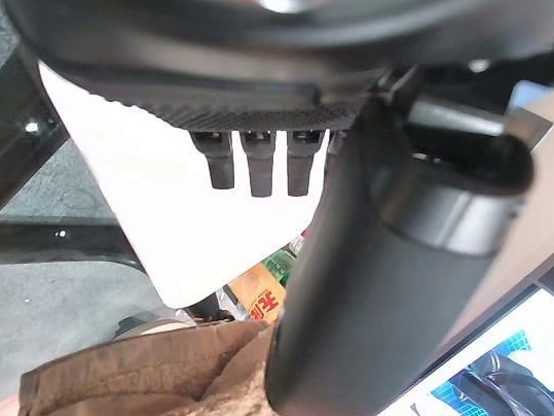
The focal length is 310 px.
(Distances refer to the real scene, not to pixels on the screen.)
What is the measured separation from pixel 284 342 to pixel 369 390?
0.023m

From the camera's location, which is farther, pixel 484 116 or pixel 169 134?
pixel 169 134

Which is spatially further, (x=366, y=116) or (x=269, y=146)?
(x=269, y=146)

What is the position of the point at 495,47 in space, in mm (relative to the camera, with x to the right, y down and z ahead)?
(35, -26, 49)

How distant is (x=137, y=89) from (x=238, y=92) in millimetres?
20

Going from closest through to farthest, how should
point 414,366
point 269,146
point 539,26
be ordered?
point 539,26
point 414,366
point 269,146

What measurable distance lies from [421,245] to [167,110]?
62 millimetres

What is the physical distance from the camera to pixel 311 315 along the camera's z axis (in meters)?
0.069

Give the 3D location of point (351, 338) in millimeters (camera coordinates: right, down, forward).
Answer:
(16, 28, 66)

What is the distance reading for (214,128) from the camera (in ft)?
0.299

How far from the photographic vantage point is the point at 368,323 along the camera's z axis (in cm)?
6.3

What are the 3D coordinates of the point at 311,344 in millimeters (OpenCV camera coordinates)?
(8, 31, 71)

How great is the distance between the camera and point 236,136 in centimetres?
18.9

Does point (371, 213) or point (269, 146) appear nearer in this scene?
point (371, 213)

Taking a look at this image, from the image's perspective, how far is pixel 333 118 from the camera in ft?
0.248

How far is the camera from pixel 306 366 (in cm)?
7.4

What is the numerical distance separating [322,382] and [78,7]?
0.288ft

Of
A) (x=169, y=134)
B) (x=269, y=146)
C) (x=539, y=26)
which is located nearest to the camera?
(x=539, y=26)

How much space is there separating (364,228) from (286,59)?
0.033m

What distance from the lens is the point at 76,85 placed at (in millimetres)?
62

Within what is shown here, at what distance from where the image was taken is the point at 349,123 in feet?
0.258

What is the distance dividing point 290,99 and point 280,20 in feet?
0.053

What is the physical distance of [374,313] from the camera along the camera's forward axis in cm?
6.1
